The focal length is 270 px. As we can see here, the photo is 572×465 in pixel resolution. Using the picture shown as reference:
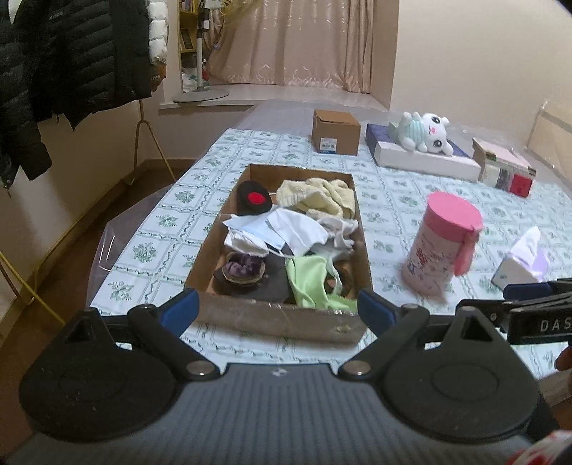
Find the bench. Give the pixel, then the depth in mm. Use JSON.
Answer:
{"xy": [393, 200], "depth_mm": 572}

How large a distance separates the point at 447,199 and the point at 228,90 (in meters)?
1.911

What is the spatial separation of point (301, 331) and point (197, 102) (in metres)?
1.635

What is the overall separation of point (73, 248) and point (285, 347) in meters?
1.357

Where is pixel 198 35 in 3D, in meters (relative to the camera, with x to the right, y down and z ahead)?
(-0.528, -1.250, 1.373)

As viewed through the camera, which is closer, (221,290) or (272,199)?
(221,290)

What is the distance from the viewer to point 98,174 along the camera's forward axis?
127.1 cm

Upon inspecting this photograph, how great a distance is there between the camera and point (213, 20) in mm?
1415

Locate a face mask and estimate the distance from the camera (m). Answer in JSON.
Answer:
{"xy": [282, 231], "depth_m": 0.397}

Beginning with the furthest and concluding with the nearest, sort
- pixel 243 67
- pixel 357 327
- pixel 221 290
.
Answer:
pixel 243 67 → pixel 221 290 → pixel 357 327

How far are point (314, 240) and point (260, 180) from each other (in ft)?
0.782

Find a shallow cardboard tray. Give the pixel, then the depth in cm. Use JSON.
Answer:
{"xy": [352, 327], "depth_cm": 27.7}

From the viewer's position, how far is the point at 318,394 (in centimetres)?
5.0

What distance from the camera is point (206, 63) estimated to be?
193.5cm

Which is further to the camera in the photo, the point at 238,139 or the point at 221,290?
the point at 238,139

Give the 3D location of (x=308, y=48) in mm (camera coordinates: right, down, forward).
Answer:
(246, -1483, 1868)

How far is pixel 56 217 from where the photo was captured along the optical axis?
100.2 centimetres

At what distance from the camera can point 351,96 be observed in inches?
70.66

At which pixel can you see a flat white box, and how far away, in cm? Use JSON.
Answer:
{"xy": [425, 161], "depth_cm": 68.5}

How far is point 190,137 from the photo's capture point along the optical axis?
1692 millimetres

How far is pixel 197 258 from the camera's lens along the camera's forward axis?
12.45 inches
